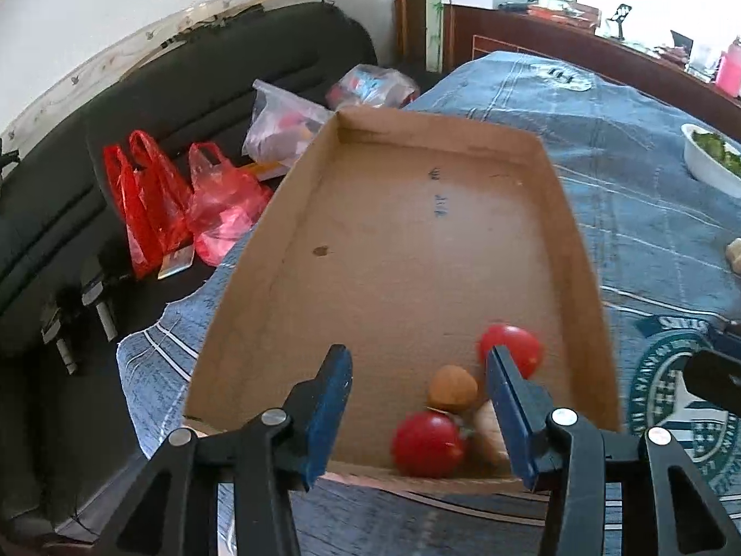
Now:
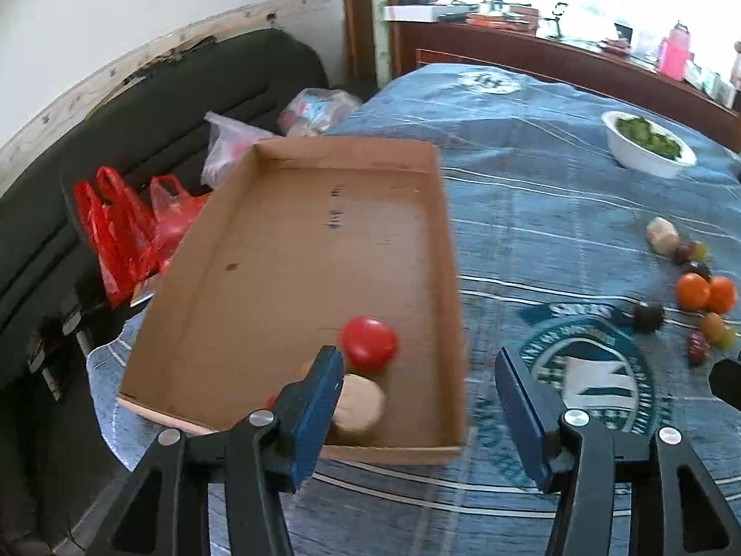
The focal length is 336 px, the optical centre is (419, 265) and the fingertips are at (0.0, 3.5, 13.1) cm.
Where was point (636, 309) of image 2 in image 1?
[726, 327]
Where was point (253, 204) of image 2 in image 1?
[337, 180]
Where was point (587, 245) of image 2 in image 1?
[680, 258]
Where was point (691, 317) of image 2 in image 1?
out of view
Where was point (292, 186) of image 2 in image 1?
[381, 163]
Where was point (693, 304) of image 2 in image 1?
out of view
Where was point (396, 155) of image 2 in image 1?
[495, 141]
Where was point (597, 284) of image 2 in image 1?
[693, 299]
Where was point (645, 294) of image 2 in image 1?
[729, 312]
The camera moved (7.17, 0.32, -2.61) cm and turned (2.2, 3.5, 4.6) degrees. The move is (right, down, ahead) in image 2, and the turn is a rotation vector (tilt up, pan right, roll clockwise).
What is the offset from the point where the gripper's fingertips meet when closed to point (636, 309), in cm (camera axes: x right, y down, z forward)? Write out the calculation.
Same point in image 1: (726, 327)
Lens distortion: too large to triangulate
Depth by eye ≈ 21.8 cm
Right of the camera ≈ 16.7 cm
Down from the camera ≈ 3.3 cm
From the fingertips = (right, down, depth) - fingertips = (16.7, 3.3, 21.8) - (0.0, 3.5, 13.1) = (16.7, -0.2, 8.7) cm
Would closing now pinch that exact spot? no
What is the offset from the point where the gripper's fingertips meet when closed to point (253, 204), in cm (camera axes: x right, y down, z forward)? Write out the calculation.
Same point in image 1: (337, 180)
Lens distortion: too large to triangulate
Depth by eye ≈ 30.0 cm
Right of the camera ≈ -16.5 cm
Down from the camera ≈ -6.1 cm
From the fingertips = (right, down, depth) - fingertips = (-16.5, -6.1, 30.0) - (0.0, 3.5, 13.1) = (-16.5, -9.6, 16.9) cm
Would closing now pinch that exact spot? no
